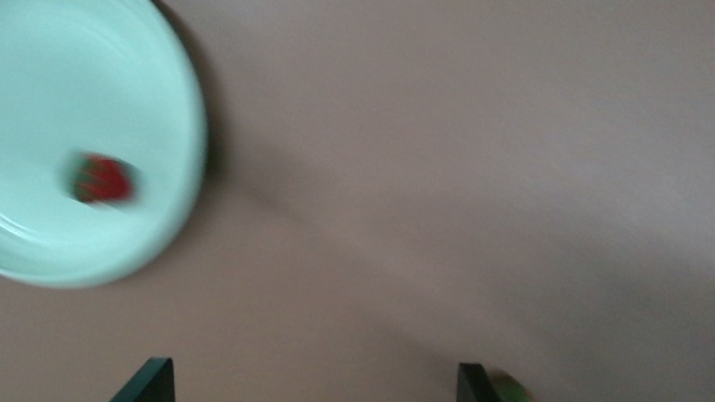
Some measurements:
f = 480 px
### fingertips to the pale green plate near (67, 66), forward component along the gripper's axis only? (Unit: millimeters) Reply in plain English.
The along-axis distance from the fingertips to the pale green plate near (67, 66) works out to 134 millimeters.

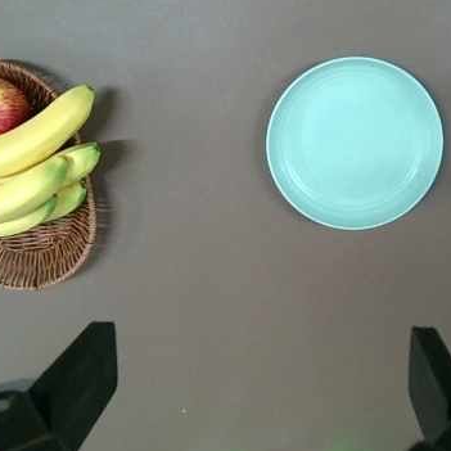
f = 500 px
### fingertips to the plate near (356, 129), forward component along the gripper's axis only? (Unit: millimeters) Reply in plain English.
The along-axis distance from the fingertips to the plate near (356, 129) works out to 423 millimeters.

